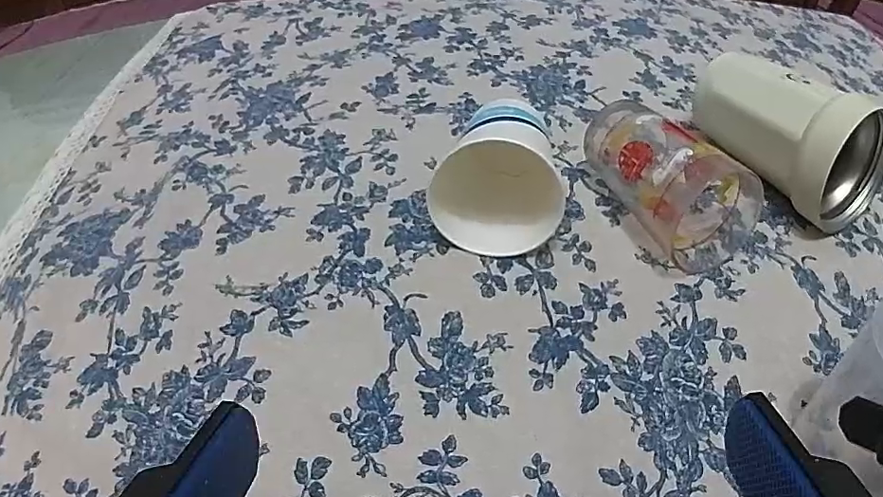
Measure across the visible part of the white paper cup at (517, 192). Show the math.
True size ≈ 6.8 cm
Opposite edges: (454, 148), (560, 222)
Apparent size = √((560 - 454)² + (222 - 148)²) = 129 px
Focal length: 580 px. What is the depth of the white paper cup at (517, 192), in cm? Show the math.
Depth = focal length · true size / apparent size = 580 · 6.8 / 129 = 30.6 cm
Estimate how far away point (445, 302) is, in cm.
29.3
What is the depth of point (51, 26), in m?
1.038
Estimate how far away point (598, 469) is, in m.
0.224
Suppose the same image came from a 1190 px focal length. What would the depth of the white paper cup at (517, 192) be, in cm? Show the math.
Depth = focal length · true size / apparent size = 1190 · 6.8 / 129 = 62.7 cm
